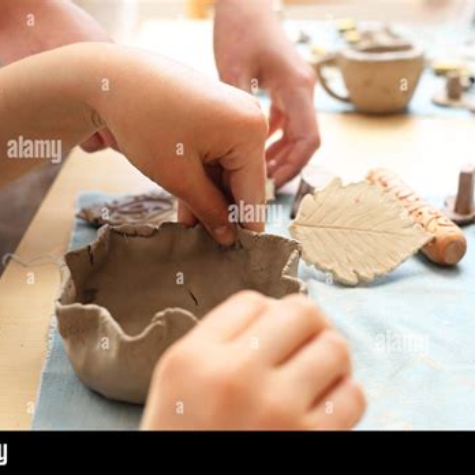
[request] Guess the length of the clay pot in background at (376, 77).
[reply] Roughly 8.8 centimeters.
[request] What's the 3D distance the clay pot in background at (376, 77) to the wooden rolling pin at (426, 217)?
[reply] Somewhere around 29.1 centimeters.
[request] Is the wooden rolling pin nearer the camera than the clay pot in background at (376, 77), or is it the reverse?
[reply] Looks like the wooden rolling pin.
